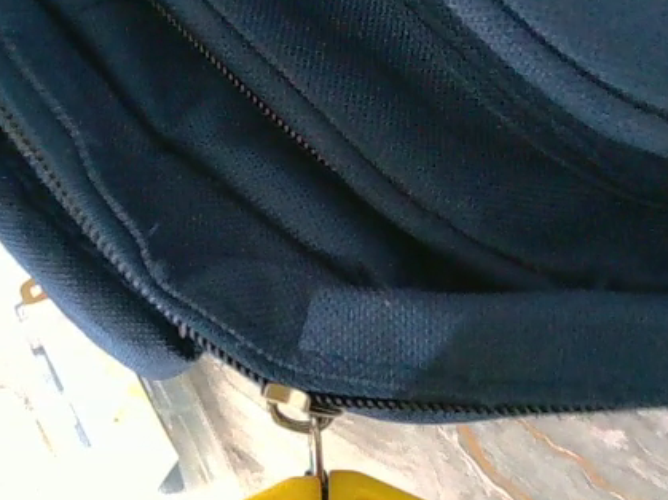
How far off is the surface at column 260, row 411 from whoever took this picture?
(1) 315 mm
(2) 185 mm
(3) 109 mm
2

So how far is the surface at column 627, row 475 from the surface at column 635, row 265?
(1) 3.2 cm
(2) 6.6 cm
2

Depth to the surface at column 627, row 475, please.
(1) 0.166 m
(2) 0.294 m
1

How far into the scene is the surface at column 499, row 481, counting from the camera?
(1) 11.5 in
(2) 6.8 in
2

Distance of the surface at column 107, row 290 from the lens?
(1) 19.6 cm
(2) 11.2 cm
2

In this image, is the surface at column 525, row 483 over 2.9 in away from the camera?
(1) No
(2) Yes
2

